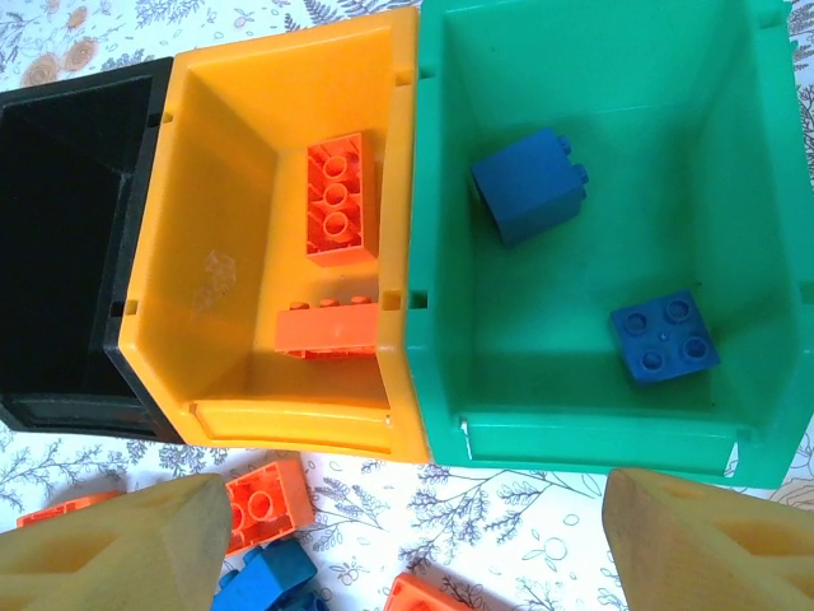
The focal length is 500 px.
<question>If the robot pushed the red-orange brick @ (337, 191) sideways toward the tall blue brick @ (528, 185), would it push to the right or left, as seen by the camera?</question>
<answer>Right.</answer>
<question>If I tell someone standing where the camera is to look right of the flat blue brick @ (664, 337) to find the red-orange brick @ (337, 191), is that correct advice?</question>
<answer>No.</answer>
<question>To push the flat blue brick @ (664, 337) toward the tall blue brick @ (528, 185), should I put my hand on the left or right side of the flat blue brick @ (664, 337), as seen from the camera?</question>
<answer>Right.</answer>
